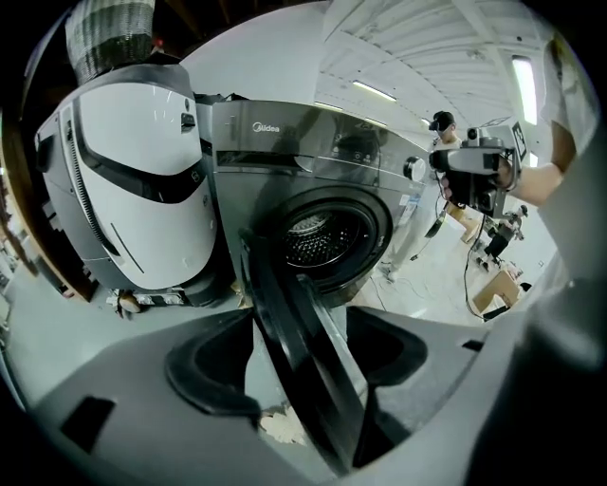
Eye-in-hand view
### Give the pixel coordinates of a dark grey front-loading washing machine.
column 284, row 152

